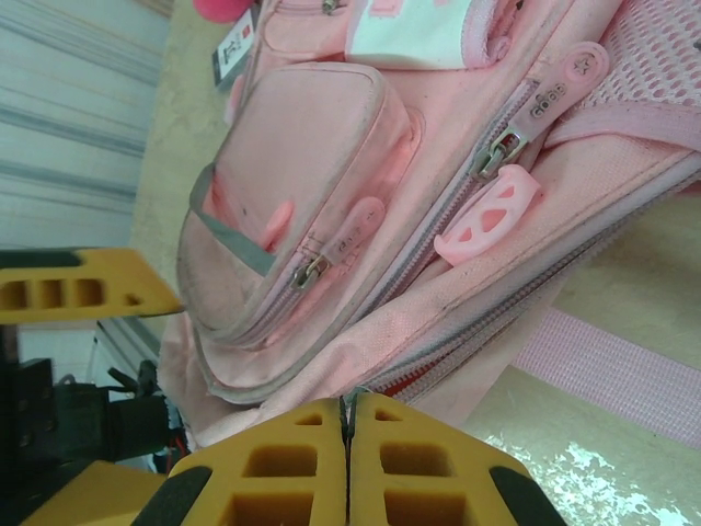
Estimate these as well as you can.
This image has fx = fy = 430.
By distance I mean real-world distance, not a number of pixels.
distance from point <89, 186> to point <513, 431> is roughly 681 millimeters
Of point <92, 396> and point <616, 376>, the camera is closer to point <616, 376>.
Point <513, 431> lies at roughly 237 millimeters from the camera.
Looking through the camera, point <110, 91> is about 639 millimeters away.
